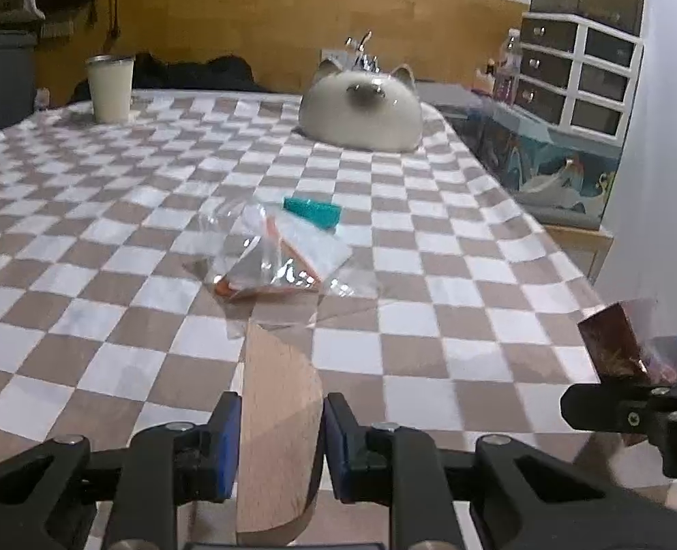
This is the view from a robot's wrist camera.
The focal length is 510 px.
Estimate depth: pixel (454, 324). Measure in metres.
Somewhere near 0.31 metres.

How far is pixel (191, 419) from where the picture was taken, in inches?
Depth: 9 inches.

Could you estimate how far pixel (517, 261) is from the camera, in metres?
The depth is 0.41 metres.

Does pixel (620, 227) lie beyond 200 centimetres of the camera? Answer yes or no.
no

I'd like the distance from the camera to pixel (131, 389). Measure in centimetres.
23 centimetres, roughly.

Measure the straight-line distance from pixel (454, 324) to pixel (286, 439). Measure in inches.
My estimate is 8 inches.

